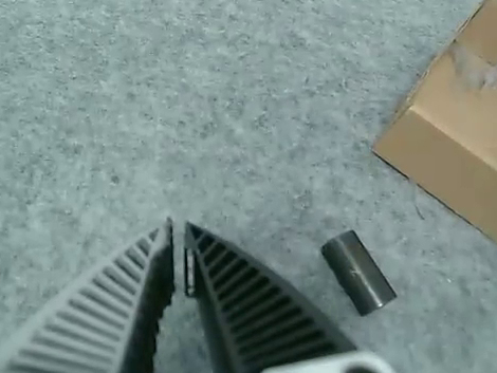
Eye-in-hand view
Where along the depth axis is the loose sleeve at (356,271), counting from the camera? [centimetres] 19.5
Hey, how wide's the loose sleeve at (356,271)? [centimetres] 1.6
